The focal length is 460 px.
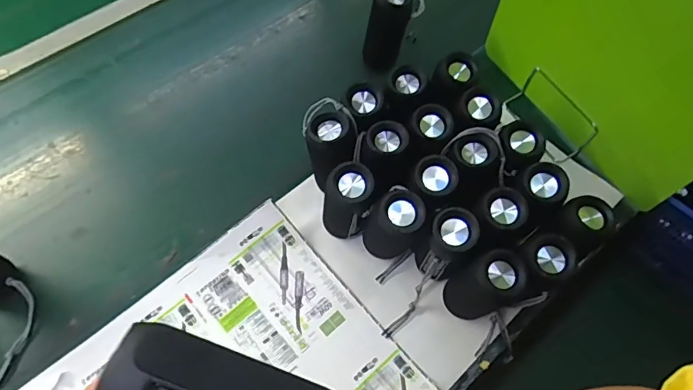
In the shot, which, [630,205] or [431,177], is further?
[630,205]

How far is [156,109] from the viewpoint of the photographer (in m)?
0.81

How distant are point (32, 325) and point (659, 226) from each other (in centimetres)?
157.7

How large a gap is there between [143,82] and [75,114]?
12.8 centimetres

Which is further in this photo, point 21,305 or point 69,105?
point 69,105

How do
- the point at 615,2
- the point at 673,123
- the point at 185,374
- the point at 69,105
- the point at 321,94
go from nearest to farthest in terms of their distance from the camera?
the point at 185,374 → the point at 615,2 → the point at 673,123 → the point at 321,94 → the point at 69,105

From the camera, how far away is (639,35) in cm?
54.9

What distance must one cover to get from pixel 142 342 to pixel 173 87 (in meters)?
0.66

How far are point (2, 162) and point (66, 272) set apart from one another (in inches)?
9.62

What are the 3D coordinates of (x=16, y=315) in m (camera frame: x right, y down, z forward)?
(-0.476, 0.174, 0.666)

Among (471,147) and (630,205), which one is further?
(630,205)

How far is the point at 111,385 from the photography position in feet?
0.89

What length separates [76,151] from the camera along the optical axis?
0.78 meters

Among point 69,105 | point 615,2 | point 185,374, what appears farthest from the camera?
point 69,105

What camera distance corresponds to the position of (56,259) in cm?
69.9

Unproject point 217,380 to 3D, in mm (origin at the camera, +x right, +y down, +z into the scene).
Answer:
(-80, 115, 286)

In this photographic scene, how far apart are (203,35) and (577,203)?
762mm

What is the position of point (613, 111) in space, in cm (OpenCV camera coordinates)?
(39.0, -12.3, 68.0)

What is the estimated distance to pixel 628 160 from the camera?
28.33 inches

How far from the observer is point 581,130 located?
2.542 ft

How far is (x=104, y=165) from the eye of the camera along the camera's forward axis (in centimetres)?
76.9

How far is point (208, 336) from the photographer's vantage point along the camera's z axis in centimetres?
64.0

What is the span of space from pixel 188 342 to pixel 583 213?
48.7cm
